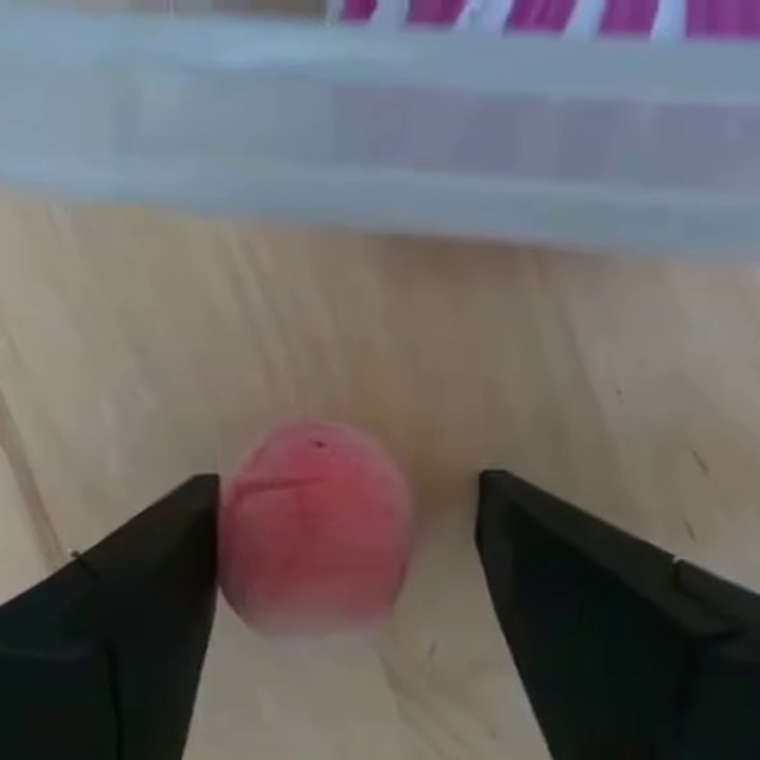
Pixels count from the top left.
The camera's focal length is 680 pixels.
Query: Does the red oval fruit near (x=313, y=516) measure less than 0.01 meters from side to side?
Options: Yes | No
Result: No
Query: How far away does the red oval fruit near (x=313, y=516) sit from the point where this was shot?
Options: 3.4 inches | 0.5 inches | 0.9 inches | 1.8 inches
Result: 3.4 inches
